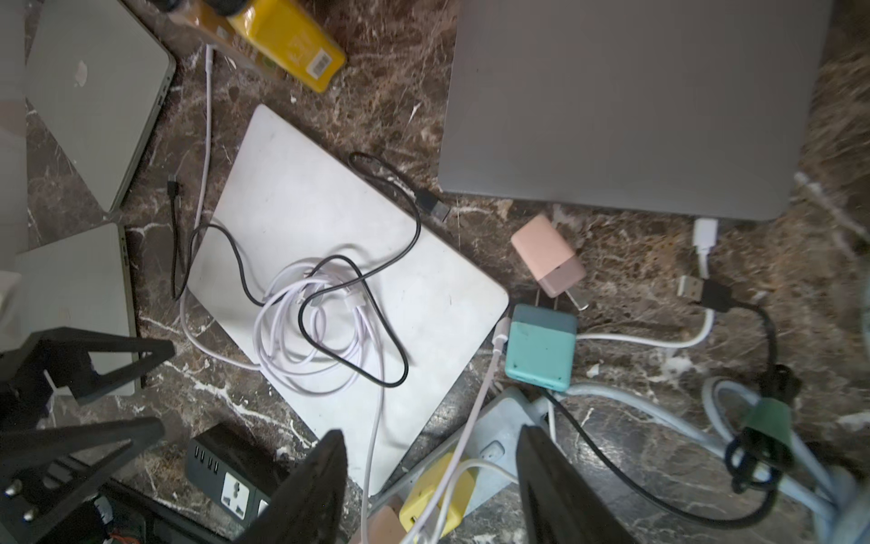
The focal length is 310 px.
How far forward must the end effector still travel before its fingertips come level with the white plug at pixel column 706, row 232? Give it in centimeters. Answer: 11.5 cm.
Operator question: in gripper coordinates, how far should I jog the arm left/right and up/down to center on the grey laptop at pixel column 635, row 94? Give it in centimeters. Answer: 12.8 cm to the right, then 9.5 cm up.
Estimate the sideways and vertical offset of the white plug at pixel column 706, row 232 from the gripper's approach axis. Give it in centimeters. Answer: 16.5 cm to the right, then 2.4 cm up.
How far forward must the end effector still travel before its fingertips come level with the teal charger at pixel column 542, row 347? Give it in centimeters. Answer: 9.7 cm.
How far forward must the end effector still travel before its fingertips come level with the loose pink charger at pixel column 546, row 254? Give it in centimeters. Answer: 11.3 cm.
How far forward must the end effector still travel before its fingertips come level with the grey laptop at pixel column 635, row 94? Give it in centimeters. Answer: 16.0 cm.
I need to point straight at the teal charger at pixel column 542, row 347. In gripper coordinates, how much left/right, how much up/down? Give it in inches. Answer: 2.8 in to the right, then 1.7 in down.
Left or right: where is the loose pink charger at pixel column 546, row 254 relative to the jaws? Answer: Right.
